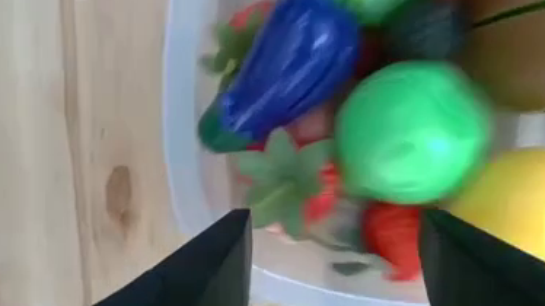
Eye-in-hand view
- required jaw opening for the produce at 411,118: 49 mm
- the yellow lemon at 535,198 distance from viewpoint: 138 mm
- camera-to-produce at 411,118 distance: 142 mm
